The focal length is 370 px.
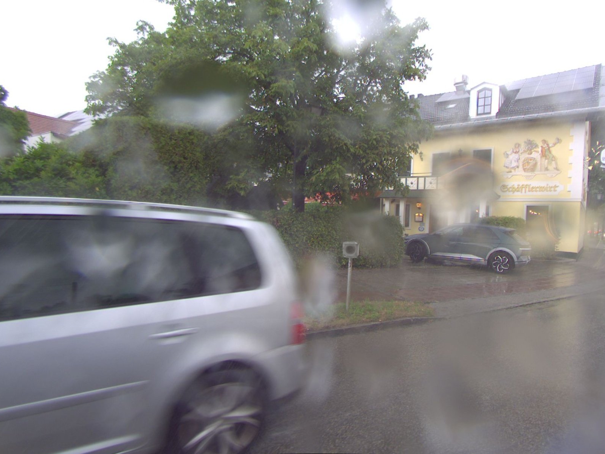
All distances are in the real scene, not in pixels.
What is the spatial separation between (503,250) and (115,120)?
1200 centimetres

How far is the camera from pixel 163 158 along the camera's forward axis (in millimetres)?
8107

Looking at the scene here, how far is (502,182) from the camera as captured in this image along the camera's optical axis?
19355 mm

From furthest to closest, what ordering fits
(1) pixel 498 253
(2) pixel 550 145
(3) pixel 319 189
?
(2) pixel 550 145
(1) pixel 498 253
(3) pixel 319 189

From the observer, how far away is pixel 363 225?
1127cm

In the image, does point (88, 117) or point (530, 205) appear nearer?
point (88, 117)

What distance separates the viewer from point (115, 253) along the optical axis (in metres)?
2.32

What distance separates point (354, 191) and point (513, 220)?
8.62 metres

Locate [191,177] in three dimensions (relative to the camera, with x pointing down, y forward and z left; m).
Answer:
(-1.07, 8.54, 2.48)

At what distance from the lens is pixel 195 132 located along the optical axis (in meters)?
8.60

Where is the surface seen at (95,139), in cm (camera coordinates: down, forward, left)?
(-180, 823, 443)

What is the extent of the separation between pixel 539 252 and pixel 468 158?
6.41 m

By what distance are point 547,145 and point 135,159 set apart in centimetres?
1892

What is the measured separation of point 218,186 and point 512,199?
16310mm

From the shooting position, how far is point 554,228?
16926mm

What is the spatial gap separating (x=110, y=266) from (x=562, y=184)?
2092cm

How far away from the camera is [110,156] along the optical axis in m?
7.73

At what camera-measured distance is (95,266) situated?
216cm

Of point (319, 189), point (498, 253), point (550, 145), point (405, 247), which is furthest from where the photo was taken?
point (550, 145)

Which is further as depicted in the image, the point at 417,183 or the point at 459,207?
the point at 417,183

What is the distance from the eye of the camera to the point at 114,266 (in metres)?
2.26

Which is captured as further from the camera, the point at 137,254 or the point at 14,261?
the point at 137,254

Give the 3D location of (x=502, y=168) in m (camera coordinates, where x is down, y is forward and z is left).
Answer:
(-2.99, 19.38, -10.71)
